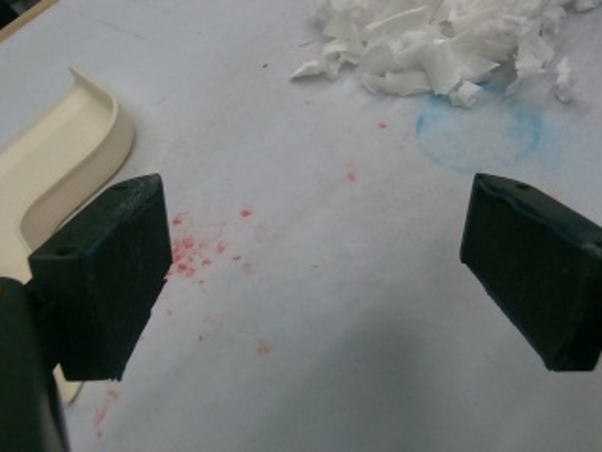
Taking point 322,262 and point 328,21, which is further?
point 328,21

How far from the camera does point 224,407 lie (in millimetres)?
130

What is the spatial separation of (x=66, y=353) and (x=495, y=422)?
0.11m

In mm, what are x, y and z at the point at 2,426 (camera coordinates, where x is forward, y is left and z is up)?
(47, 35, -24)

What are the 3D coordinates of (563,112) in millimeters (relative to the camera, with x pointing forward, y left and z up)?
(156, -100, 43)

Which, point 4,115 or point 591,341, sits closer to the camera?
point 591,341

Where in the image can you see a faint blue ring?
[480, 138]

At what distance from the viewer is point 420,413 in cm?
11.5

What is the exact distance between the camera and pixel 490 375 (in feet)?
0.38

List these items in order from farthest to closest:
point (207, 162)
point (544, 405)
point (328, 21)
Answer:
point (328, 21)
point (207, 162)
point (544, 405)

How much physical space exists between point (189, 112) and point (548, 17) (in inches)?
6.95

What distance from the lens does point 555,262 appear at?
0.247 feet

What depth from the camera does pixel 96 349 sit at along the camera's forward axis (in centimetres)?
7.4

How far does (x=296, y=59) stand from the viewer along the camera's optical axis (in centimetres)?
21.8

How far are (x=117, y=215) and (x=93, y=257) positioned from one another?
0.047 feet

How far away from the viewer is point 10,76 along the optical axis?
1.007 feet

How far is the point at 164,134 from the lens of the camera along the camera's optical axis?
0.21 meters

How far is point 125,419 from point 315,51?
0.19 meters
